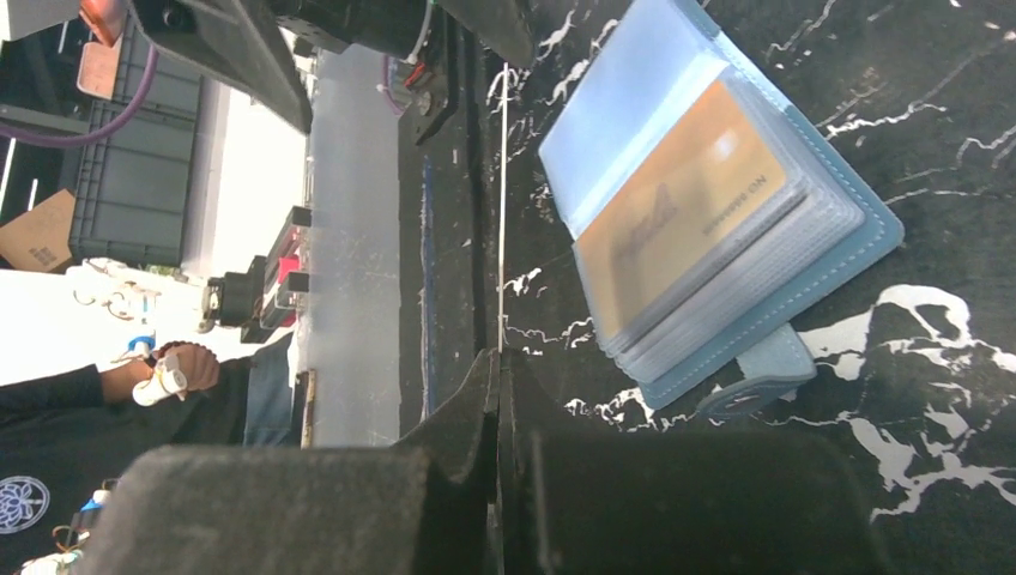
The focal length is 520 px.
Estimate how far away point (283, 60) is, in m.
0.156
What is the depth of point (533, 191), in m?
0.293
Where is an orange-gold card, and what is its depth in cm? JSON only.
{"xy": [711, 174], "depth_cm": 16.9}
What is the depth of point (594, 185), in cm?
22.3
